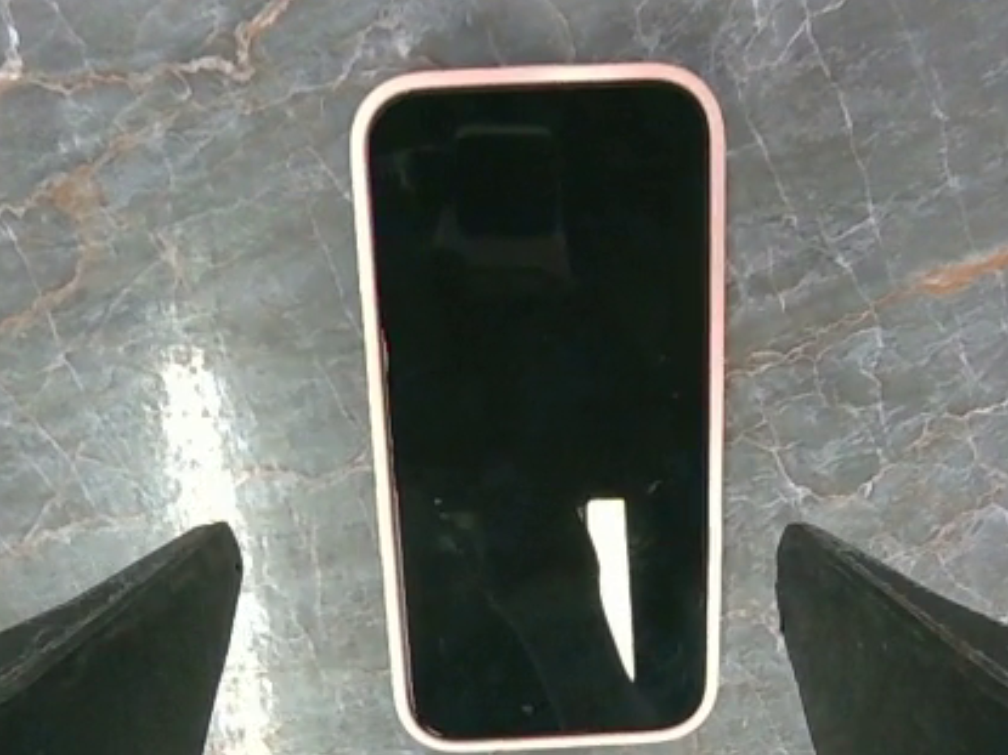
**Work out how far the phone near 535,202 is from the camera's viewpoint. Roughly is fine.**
Close to 20 centimeters.

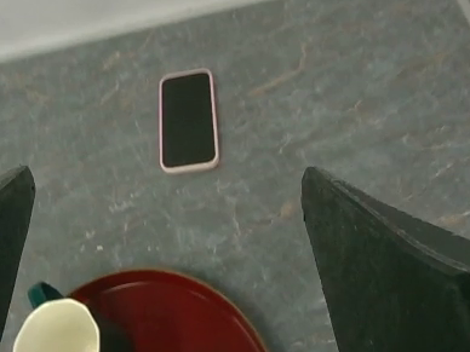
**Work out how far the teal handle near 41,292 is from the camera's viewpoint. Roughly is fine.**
Close to 46 centimeters.

